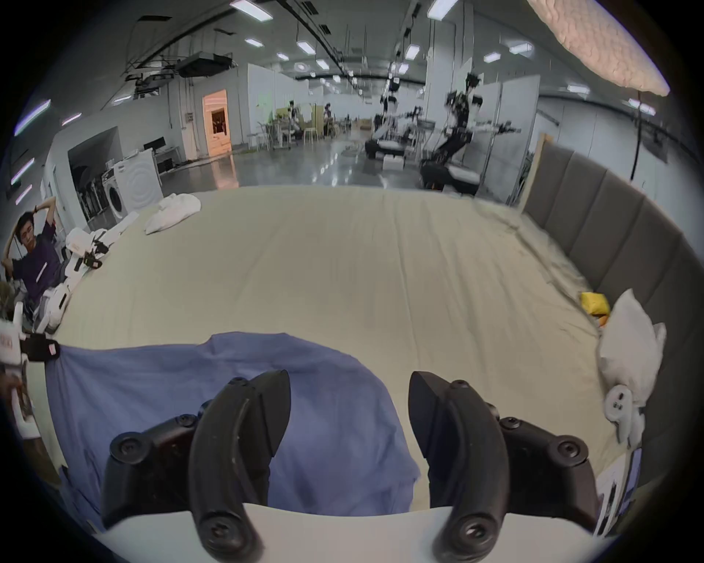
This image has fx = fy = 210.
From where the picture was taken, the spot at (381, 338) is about 25 cm away.
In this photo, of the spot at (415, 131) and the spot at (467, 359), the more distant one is the spot at (415, 131).
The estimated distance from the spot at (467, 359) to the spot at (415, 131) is 400 cm.
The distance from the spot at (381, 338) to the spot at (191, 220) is 64 cm.
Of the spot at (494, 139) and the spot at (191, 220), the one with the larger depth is the spot at (494, 139).
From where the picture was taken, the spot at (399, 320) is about 27 cm away.
